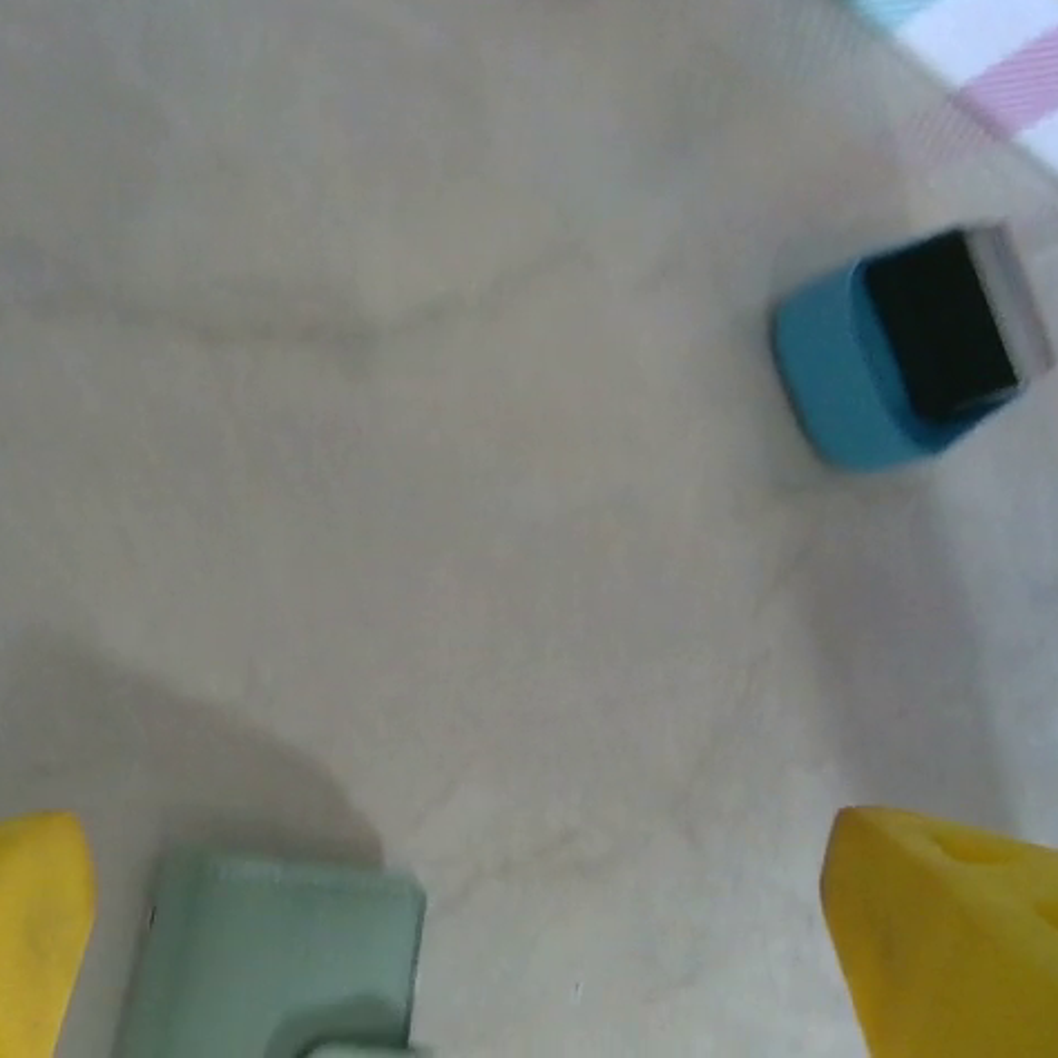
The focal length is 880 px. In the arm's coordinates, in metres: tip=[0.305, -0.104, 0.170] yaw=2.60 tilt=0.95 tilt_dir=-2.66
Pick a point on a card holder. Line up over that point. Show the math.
Card holder: at (284, 951)
Going straight down, the gripper lands at: (83, 830)
Error right in the picture: about 0.051 m
Error up in the picture: about -0.030 m
Picture right, in the arm's axes = (cos(yaw), sin(yaw)) = (cos(2.60), sin(2.60)) = (-0.857, 0.516)
Picture up, in the arm's axes = (-sin(yaw), cos(yaw)) = (-0.516, -0.857)
Move = error right * picture right + error up * picture up = 0.051 * (-0.857, 0.516) + (-0.030) * (-0.516, -0.857) = (-0.028, 0.052) m
Target = tip + move = (0.305, -0.104) + (-0.028, 0.052) = (0.277, -0.052) m
Length of the move = sqrt((-0.028)^2 + 0.052^2) = 0.059 m
Lined up before moving (within 0.02 m)? 0.059 >= 0.02, so no
